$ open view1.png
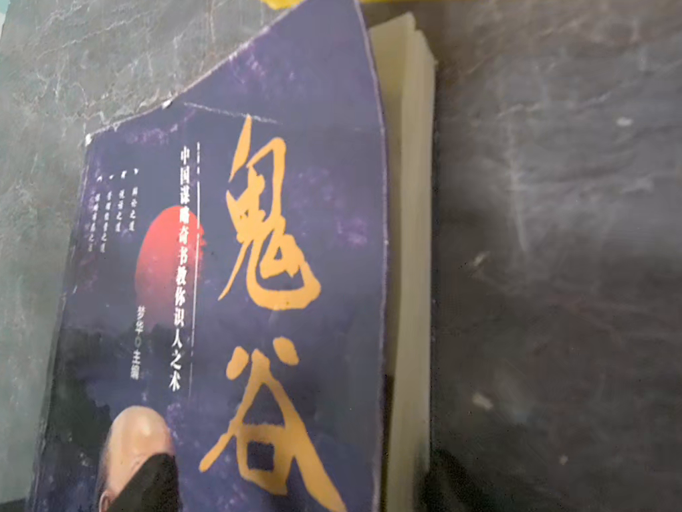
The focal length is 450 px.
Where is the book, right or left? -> Left
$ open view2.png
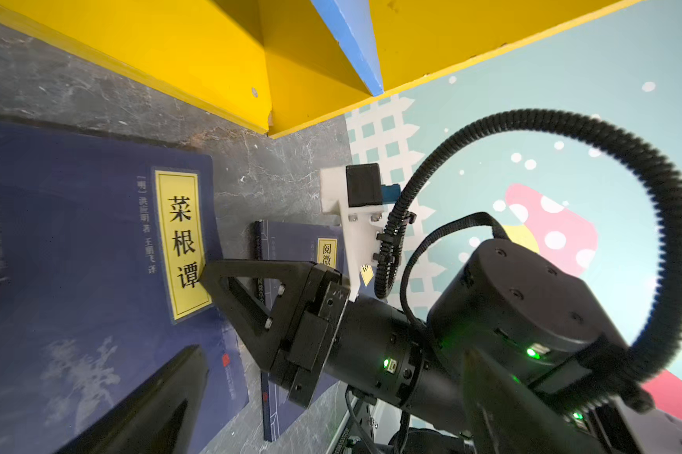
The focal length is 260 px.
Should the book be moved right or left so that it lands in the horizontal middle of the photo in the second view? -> Right
